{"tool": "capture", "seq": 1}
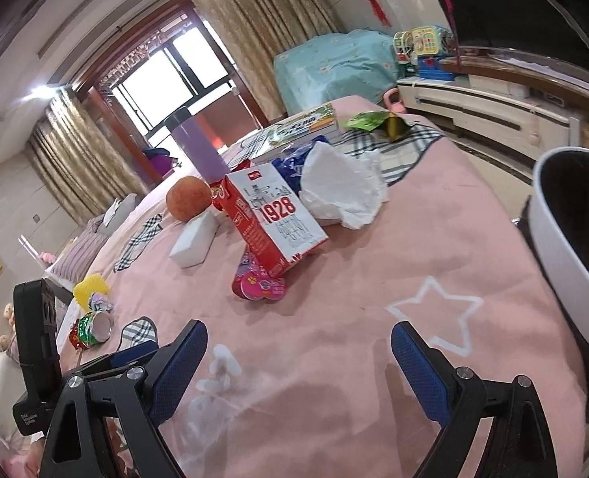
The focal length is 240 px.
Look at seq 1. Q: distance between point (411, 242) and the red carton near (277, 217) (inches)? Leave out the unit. 4.0
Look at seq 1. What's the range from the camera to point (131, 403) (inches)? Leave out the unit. 1.9
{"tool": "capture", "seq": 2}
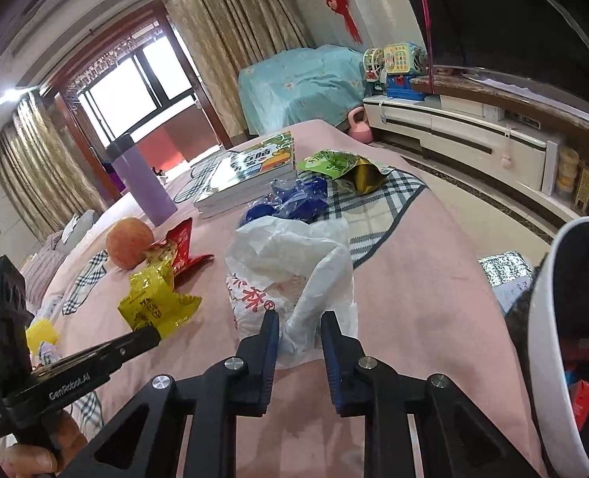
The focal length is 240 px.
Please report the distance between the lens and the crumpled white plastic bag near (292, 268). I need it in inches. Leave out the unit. 5.5
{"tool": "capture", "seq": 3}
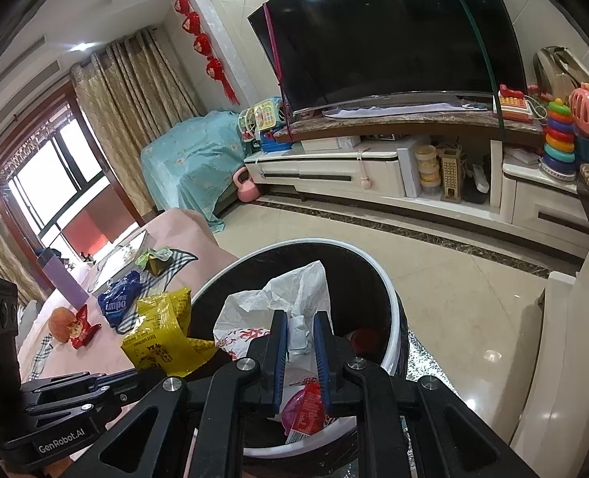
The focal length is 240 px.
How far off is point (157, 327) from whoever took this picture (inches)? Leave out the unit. 5.0
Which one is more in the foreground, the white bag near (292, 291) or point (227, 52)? white bag near (292, 291)
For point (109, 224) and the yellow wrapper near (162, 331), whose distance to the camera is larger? point (109, 224)
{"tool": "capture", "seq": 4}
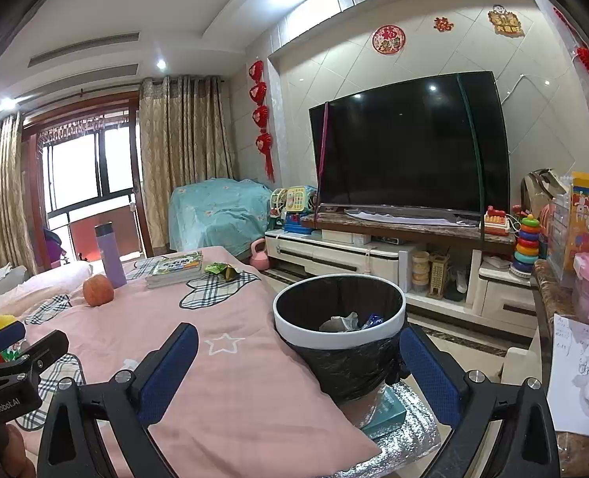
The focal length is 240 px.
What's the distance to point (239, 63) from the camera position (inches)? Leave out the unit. 88.0
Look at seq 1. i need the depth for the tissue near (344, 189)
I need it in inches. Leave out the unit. 7.8
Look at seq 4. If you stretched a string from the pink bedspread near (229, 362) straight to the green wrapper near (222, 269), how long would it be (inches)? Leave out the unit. 11.2
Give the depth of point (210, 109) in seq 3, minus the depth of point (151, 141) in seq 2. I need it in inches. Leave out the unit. -33.1
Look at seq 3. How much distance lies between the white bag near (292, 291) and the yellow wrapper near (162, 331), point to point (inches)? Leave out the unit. 3.4
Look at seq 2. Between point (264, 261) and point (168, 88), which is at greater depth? point (168, 88)
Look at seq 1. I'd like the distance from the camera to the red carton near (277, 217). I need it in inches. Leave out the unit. 7.2
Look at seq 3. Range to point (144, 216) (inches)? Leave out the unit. 85.6
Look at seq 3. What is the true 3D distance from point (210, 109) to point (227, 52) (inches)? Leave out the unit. 33.4
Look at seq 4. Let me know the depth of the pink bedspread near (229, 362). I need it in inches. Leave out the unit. 10.8
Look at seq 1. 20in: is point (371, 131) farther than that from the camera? no
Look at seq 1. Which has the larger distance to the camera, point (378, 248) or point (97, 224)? point (97, 224)
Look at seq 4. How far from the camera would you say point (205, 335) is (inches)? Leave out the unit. 13.4
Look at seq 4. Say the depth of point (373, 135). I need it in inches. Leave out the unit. 49.0
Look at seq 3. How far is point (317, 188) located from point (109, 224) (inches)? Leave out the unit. 135.7
